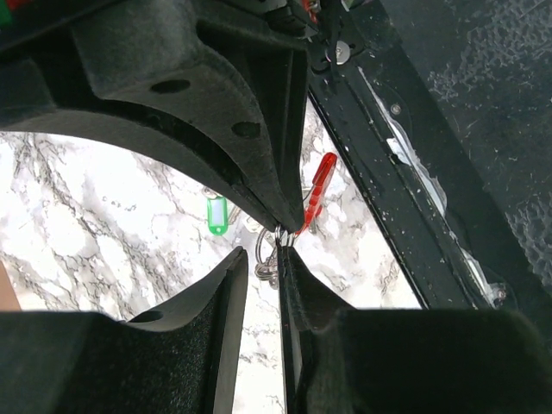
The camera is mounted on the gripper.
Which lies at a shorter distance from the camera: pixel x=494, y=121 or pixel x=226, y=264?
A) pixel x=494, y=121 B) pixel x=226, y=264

B) pixel x=226, y=264

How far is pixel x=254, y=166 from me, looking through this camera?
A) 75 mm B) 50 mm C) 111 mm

C) 111 mm

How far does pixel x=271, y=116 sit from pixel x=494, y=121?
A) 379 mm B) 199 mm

A) 379 mm

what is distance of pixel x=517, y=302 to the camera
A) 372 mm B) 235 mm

A) 372 mm

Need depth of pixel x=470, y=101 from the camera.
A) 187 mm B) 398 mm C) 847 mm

B) 398 mm

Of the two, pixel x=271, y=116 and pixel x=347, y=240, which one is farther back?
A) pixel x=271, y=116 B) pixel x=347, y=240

B) pixel x=347, y=240

